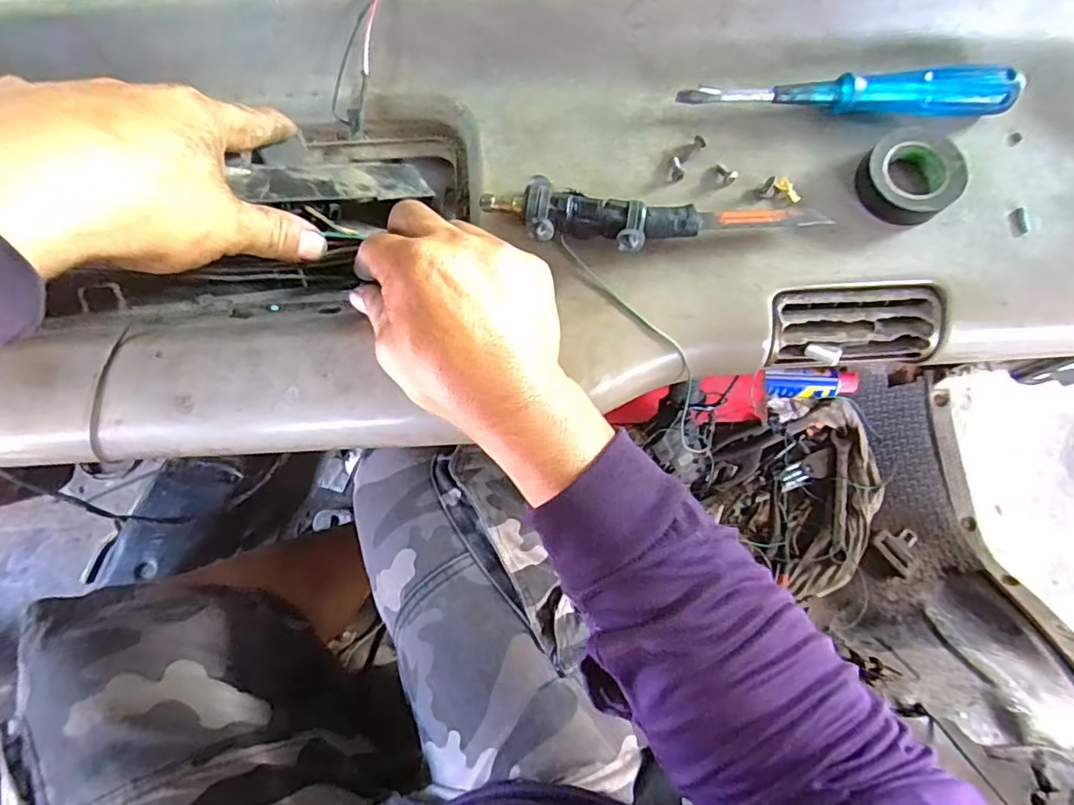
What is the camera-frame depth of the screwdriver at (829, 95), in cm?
33.7
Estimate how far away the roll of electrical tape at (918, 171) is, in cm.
33.3
